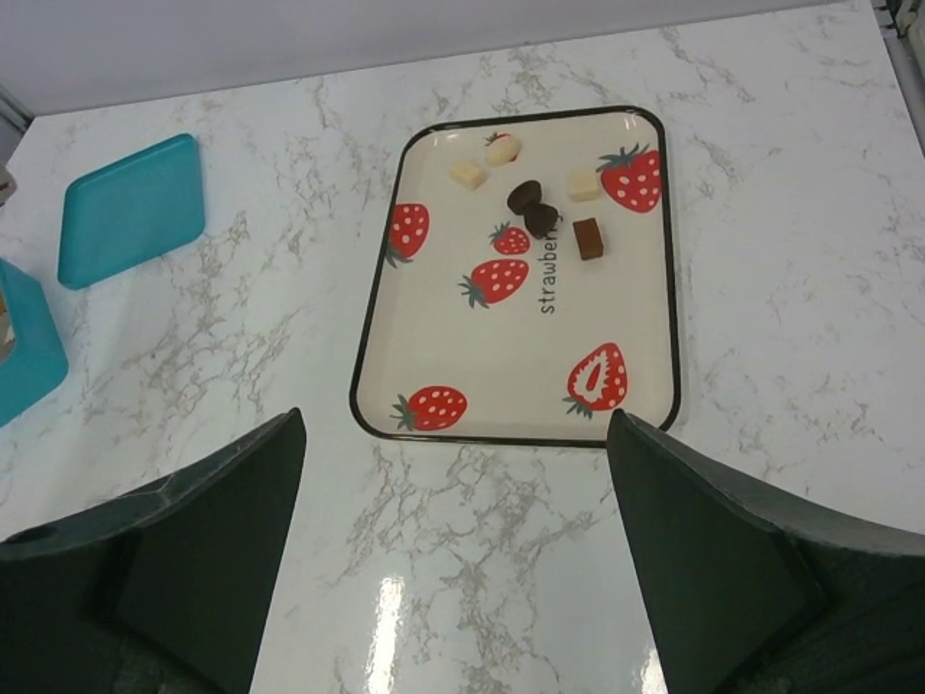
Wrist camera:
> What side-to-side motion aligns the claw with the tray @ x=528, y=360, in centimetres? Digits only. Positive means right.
6.0
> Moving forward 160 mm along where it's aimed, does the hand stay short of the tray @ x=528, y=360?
Yes
